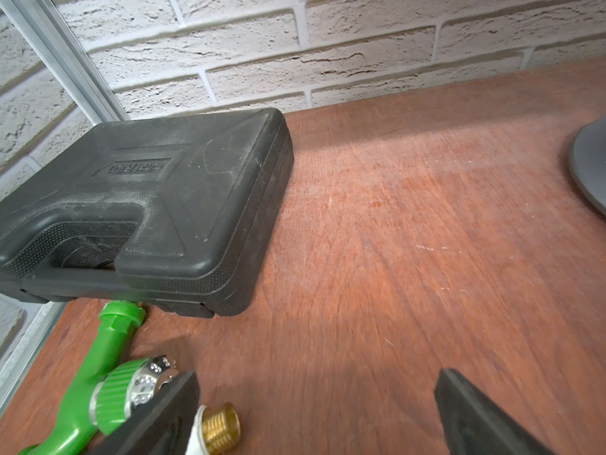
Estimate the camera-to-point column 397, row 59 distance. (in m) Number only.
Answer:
0.360
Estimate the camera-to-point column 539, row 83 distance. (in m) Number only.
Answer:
0.313
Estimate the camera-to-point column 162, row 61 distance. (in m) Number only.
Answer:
0.369
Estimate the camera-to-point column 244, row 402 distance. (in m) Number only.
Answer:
0.151
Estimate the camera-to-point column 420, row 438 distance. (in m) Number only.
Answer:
0.123
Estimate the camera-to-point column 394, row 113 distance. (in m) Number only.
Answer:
0.334
